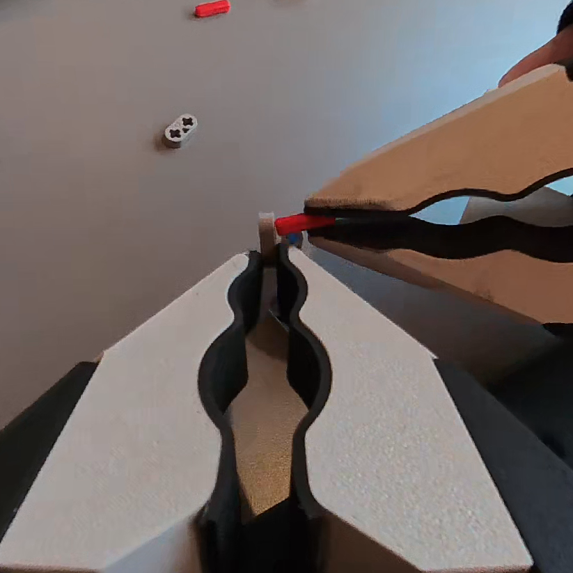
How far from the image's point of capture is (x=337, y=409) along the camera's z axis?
3.36 inches

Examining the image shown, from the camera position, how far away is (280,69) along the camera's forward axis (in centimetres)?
24.8

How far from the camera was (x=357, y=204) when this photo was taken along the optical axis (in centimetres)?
13.8

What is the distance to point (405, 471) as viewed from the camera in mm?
75

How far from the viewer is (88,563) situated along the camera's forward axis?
63 mm

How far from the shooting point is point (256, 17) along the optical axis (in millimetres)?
258

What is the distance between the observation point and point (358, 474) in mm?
75
